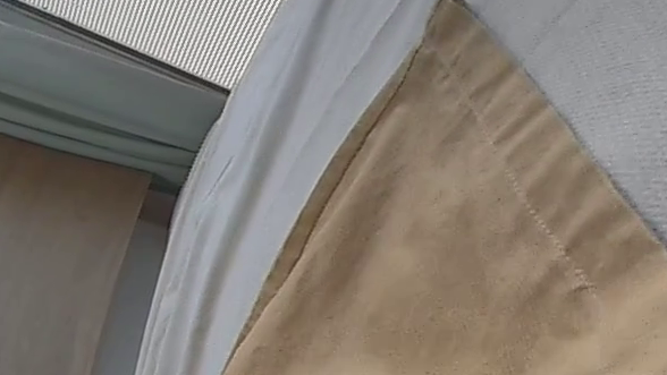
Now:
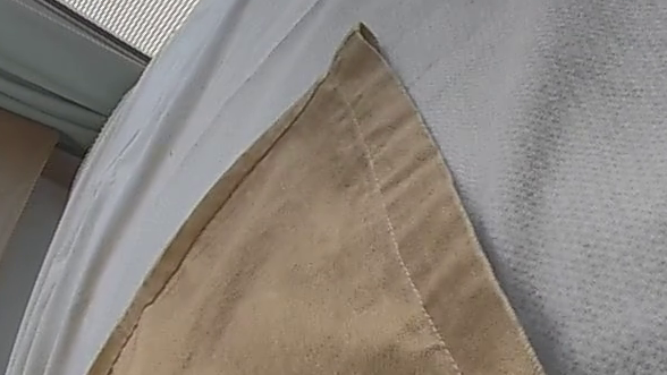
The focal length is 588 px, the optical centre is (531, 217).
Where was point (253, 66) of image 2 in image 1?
[355, 58]
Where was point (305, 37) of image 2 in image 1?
[412, 13]
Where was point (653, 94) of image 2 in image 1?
out of view
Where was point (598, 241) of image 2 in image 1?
out of view
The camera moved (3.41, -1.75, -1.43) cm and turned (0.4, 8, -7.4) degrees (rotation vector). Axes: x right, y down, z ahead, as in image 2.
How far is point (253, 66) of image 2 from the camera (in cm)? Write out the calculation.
Match in image 1: (355, 58)
Lens distortion: too large to triangulate
Depth ≈ 36.0 cm
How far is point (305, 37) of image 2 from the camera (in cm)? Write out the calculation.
Match in image 1: (412, 13)
Lens distortion: too large to triangulate
Depth ≈ 30.3 cm
